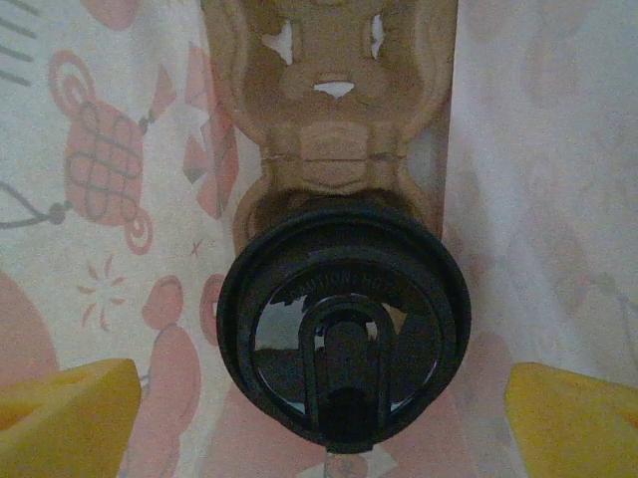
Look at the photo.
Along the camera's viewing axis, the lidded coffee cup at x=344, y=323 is 12.0 cm out.
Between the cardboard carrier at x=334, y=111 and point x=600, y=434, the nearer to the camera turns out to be point x=600, y=434.
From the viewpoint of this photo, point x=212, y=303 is 17.6 cm away.
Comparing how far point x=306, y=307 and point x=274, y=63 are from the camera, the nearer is point x=306, y=307.
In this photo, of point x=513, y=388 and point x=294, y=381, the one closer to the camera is point x=513, y=388.
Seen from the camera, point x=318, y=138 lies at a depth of 18.6 cm.
